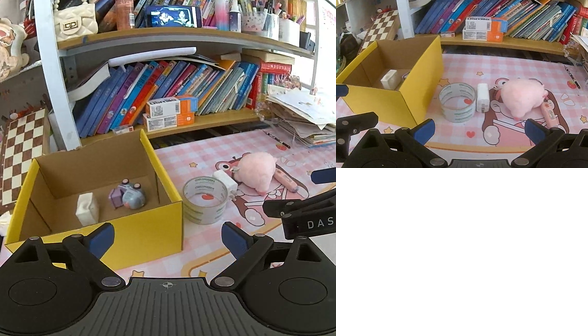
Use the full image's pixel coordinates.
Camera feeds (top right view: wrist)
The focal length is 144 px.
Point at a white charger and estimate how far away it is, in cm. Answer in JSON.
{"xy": [483, 97], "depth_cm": 30.5}
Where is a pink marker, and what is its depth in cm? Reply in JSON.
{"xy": [549, 113], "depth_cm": 30.2}
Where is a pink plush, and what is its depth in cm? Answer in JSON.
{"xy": [522, 97], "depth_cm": 28.0}
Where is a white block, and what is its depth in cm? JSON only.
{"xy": [389, 78], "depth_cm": 34.7}
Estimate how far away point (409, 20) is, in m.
0.436
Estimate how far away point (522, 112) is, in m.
0.292
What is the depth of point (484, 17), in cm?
48.8
